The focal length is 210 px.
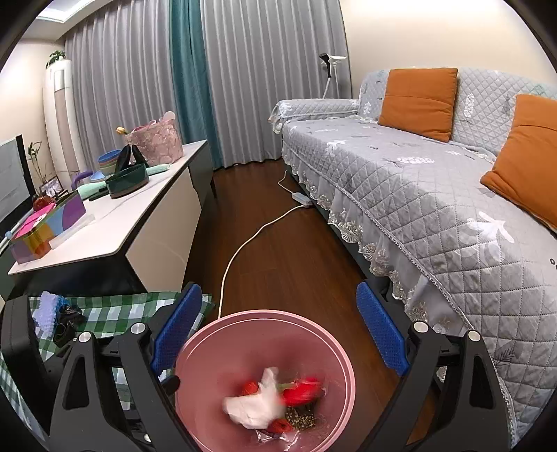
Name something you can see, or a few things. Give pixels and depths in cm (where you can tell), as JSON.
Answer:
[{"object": "pink bag", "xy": [155, 144], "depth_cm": 67.8}, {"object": "pink bin", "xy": [222, 321], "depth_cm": 30.5}, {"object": "grey sofa", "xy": [417, 180], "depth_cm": 34.7}, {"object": "green bowl", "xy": [127, 180], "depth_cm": 48.5}, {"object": "white cord", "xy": [240, 248]}, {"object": "white table", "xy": [114, 236], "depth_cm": 29.8}]

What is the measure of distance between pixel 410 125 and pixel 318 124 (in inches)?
21.48

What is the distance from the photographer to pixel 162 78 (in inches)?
56.23

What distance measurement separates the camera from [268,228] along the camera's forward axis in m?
1.036

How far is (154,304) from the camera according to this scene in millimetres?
296

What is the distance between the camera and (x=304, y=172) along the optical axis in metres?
1.072

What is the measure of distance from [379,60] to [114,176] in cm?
189.2

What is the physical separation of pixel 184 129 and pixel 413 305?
6.900 feet

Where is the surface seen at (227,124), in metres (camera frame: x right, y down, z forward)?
(-0.487, -0.999, 1.850)

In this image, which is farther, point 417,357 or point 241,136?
point 241,136

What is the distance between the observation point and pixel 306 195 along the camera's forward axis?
1263 mm

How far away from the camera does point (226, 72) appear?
5.144 ft

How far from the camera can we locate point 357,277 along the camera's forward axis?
701 mm

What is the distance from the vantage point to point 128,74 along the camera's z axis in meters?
1.286

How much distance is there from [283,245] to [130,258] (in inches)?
26.49

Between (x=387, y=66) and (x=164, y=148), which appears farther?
(x=387, y=66)

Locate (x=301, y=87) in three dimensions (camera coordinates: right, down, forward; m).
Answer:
(0.230, -1.384, 1.757)

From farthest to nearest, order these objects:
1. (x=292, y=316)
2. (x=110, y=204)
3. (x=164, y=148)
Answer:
1. (x=164, y=148)
2. (x=110, y=204)
3. (x=292, y=316)
